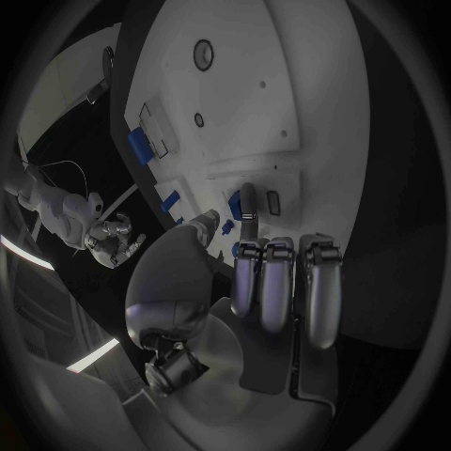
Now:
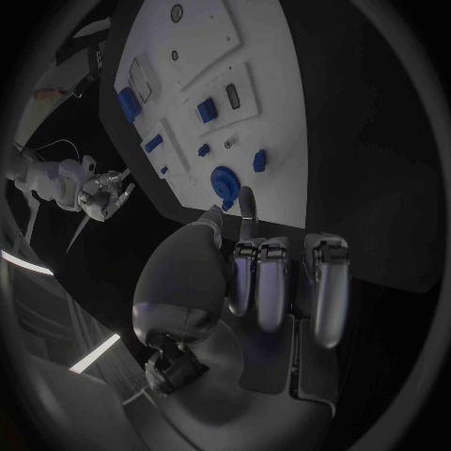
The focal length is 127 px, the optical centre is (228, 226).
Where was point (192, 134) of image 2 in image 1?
[215, 207]
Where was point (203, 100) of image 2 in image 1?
[234, 189]
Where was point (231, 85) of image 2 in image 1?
[274, 193]
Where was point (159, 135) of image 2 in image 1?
[176, 192]
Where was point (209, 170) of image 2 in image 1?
[231, 240]
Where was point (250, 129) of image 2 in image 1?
[285, 232]
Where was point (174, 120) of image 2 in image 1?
[194, 185]
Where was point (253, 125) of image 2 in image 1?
[289, 230]
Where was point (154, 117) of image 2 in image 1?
[171, 170]
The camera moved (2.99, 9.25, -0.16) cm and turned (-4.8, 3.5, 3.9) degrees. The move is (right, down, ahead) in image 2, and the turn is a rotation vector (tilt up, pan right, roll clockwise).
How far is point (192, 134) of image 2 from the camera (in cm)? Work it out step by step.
Same point in image 1: (215, 207)
Lens distortion: too large to triangulate
Depth ≈ 20.3 cm
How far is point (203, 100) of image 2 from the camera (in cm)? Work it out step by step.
Same point in image 1: (234, 189)
Lens distortion: too large to triangulate
Depth ≈ 13.9 cm
